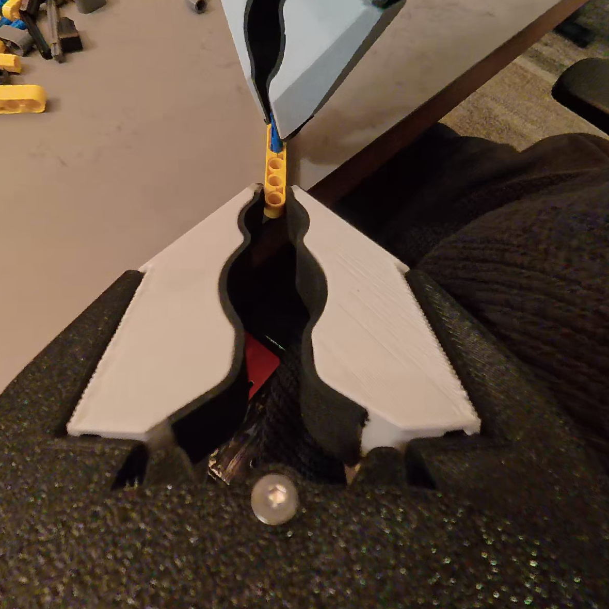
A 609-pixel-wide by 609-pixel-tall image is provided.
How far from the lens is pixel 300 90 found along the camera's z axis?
0.111m

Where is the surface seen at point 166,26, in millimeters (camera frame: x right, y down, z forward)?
(-68, -135, 177)

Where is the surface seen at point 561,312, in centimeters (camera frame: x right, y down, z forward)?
(6.3, 0.0, 10.9)

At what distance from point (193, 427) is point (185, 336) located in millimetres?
17

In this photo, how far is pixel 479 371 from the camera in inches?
3.08

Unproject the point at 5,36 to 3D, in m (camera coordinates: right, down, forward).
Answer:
(-0.127, -0.113, 0.151)

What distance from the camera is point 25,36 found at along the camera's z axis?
0.502 feet

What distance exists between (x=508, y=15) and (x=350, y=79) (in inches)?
4.63

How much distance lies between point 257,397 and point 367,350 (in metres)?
0.064

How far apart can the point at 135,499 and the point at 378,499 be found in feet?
0.099

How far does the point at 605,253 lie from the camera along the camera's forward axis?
0.359 feet

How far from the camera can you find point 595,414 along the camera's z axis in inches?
3.77

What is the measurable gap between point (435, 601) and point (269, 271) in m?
0.117

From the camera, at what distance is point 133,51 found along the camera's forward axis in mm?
168

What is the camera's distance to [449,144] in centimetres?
30.0

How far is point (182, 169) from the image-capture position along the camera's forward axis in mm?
149

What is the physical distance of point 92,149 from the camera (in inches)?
5.74
